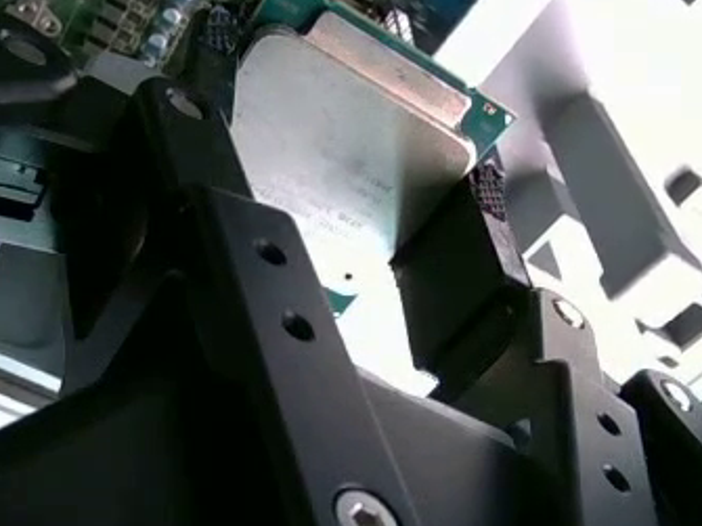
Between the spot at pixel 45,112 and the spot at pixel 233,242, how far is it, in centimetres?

Close to 3.6 cm.

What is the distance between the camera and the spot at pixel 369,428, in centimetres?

That's 7.9 cm.

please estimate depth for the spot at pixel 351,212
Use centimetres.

Close to 15.9 cm.

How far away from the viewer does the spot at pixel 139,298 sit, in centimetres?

Estimated at 10.2 cm.

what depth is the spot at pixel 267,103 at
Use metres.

Estimated at 0.150 m.

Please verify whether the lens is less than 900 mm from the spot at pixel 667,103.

Yes.

